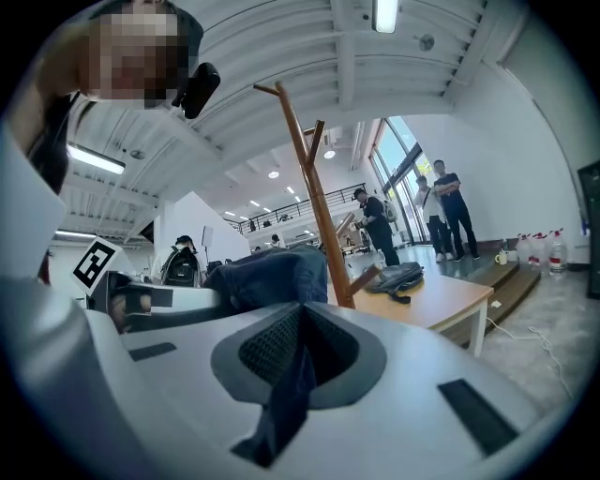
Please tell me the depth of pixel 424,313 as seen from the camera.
About 43 centimetres.
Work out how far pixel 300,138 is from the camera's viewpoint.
About 30 centimetres.
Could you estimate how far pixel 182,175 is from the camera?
About 194 centimetres.
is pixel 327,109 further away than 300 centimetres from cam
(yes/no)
No.
